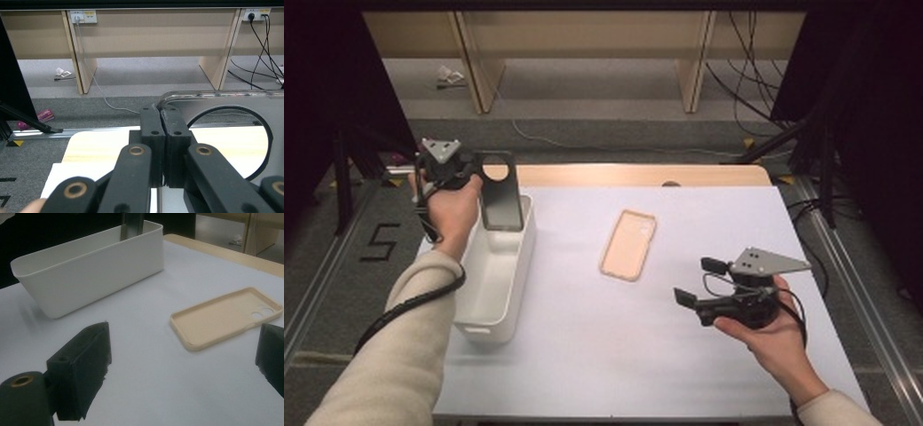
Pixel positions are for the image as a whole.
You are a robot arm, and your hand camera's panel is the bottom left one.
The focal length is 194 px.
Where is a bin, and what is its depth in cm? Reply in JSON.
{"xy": [92, 266], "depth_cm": 33.6}
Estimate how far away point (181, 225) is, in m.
1.39
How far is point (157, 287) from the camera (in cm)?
39.6
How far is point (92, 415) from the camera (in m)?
0.22
